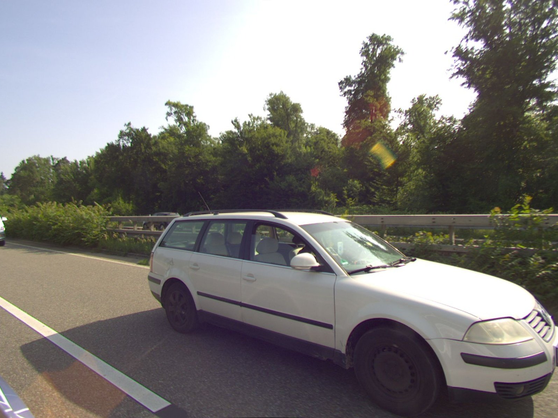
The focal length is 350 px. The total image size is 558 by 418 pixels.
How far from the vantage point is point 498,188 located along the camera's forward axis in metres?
30.3

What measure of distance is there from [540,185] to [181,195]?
4685cm

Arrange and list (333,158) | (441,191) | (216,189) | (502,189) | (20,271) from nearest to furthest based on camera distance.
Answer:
1. (20,271)
2. (502,189)
3. (441,191)
4. (216,189)
5. (333,158)

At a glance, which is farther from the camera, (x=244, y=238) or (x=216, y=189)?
(x=216, y=189)

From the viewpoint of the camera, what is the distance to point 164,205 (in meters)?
59.4

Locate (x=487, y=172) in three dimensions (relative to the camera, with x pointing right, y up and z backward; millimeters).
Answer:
(18701, 3221, -31800)

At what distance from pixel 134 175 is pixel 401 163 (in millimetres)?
42887

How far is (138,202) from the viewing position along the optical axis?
216ft

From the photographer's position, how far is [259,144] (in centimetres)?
4635

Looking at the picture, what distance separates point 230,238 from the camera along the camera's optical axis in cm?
528

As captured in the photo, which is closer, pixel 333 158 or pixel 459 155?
pixel 459 155

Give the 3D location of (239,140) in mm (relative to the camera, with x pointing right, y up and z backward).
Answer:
(-5405, 8969, -47023)

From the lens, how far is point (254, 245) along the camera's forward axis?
5.31 m

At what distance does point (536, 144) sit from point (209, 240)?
3198 cm

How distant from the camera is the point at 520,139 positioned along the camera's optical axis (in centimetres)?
2917

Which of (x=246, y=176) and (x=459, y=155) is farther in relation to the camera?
(x=246, y=176)

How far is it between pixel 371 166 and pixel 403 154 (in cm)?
587

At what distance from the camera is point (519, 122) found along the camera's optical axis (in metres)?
28.5

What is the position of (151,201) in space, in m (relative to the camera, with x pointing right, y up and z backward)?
(-24.45, 1.44, -66.15)

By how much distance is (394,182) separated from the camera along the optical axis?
41.6 m

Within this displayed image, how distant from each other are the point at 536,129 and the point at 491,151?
330 cm

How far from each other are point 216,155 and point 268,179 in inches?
750

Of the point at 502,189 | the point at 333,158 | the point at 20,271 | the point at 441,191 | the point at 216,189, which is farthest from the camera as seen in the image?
the point at 333,158
